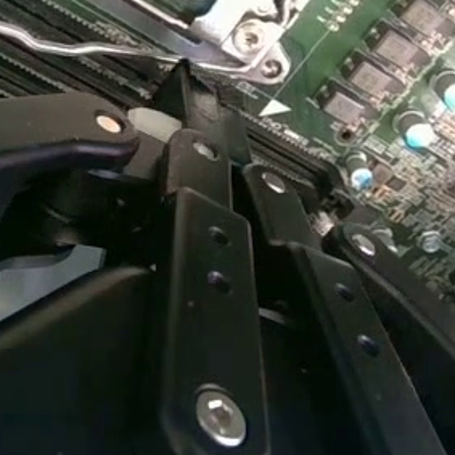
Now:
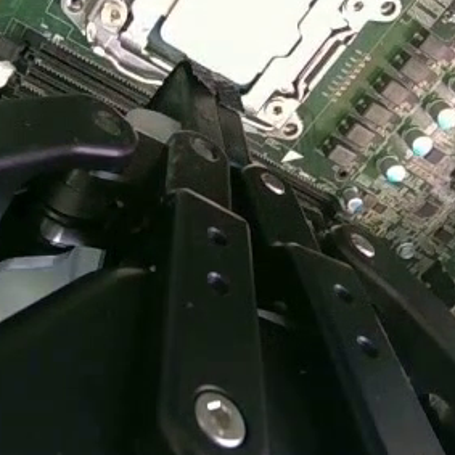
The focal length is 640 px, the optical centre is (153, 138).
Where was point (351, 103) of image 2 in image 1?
[359, 33]
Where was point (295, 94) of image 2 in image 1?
[277, 16]
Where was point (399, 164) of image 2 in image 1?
[425, 123]
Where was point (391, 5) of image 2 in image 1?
out of view
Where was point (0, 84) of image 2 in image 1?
out of view
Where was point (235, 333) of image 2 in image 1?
on the gripper
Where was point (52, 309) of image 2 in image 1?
on the gripper
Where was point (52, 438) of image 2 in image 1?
on the gripper
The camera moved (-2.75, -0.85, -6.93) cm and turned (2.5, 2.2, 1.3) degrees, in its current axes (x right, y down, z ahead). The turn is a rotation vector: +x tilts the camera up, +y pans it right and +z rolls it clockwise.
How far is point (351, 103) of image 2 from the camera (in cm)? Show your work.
Match in image 1: (359, 33)
Lens distortion: small
Without the rotation = (359, 33) rotated by (-2.5, -2.2, -1.3) degrees = (329, 58)
Disparity in y = 58 - 103 = -45 px
Pixels from centre = 58 - 138 = -80 px
Depth = (focal length * move down - pixels from centre * move ahead) / disparity = (640 * (-0.85) - (-80) * (-6.93)) / (-45) = (-544 - 554.4) / (-45) = -1098.4 / (-45) = 24.4 cm
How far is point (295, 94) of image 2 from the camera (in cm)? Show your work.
Match in image 1: (277, 16)
Lens distortion: small
Without the rotation = (277, 16) rotated by (-2.5, -2.2, -1.3) degrees = (248, 43)
Disparity in y = 43 - 94 = -51 px
Pixels from centre = 43 - 138 = -95 px
Depth = (focal length * move down - pixels from centre * move ahead) / disparity = (640 * (-0.85) - (-95) * (-6.93)) / (-51) = (-544 - 658.35) / (-51) = -1202.35 / (-51) = 23.6 cm
